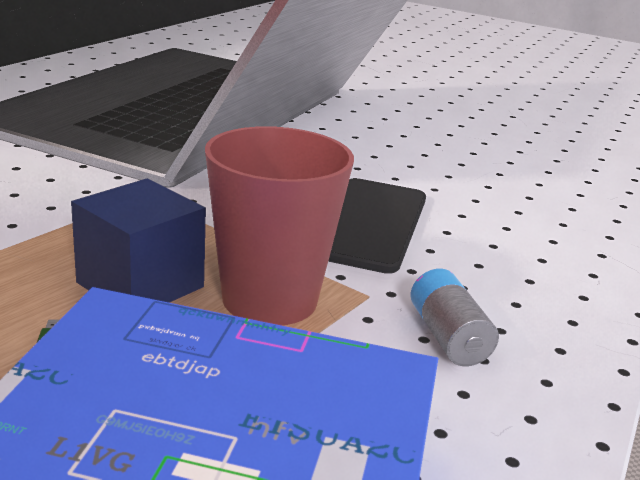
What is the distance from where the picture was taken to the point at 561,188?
731 mm

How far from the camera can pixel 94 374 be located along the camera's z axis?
0.336m

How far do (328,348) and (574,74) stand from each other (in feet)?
2.932

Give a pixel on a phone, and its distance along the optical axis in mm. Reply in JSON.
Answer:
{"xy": [376, 225], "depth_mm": 606}

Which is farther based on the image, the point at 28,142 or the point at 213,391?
the point at 28,142

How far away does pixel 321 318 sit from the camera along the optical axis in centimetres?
49.4

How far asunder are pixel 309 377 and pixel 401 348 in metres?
0.138

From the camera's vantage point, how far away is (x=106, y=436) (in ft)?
0.996

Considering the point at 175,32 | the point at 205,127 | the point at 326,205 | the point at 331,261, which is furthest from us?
the point at 175,32

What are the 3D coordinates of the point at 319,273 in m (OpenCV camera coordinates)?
(0.000, 0.021, 0.478)

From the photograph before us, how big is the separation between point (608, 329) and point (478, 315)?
0.117 meters

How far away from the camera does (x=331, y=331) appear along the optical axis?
48.4cm

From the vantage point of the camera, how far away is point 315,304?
49.7 cm

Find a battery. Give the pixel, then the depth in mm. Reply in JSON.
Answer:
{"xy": [454, 317], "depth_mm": 456}

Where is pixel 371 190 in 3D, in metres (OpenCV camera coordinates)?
(0.044, -0.042, 0.666)

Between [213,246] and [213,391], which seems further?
[213,246]

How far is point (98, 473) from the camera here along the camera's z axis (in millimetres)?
286

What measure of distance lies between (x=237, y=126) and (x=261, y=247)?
0.848ft

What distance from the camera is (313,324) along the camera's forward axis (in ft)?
1.598
